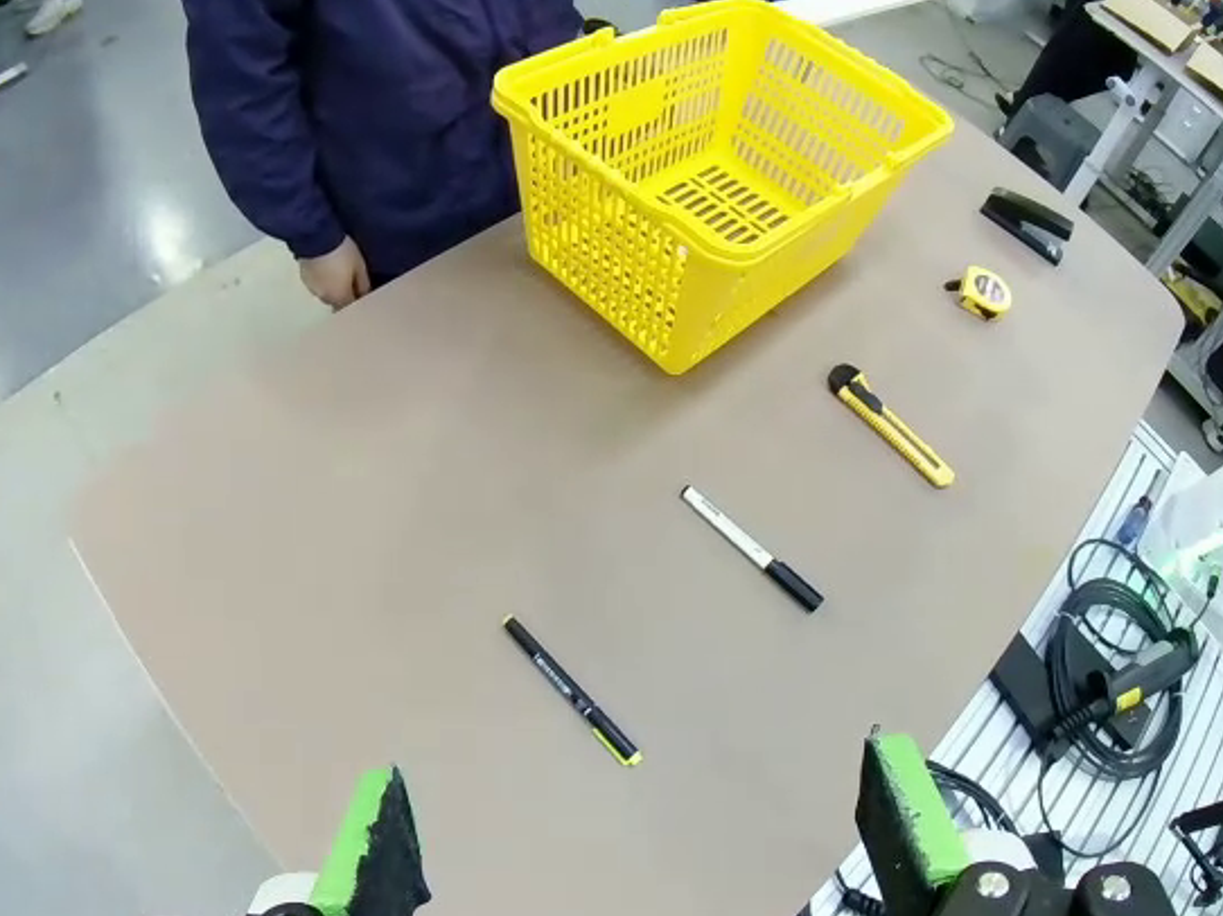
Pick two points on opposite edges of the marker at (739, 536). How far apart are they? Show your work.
Physical size ~ 13.7 cm
Edge pixels: (684, 488), (818, 606)
Apparent size = sqrt((818 - 684)**2 + (606 - 488)**2) = 179 px
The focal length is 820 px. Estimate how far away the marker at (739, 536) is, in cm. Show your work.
Distance = focal length * physical size / apparent size = 820 * 13.7 / 179 = 62.8 cm
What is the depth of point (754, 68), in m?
0.733
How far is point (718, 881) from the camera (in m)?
0.502
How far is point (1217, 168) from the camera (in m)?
1.518
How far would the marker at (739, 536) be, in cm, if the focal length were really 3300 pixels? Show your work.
Distance = focal length * physical size / apparent size = 3300 * 13.7 / 179 = 252.6 cm
